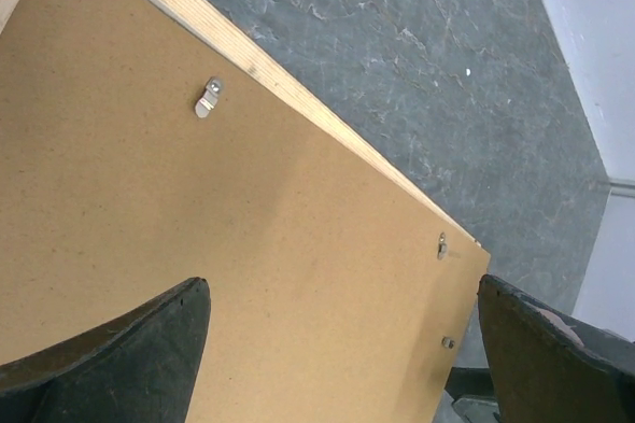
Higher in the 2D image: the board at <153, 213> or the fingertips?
the board at <153, 213>

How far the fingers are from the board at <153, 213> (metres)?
around 0.129 m

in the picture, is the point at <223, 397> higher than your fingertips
no

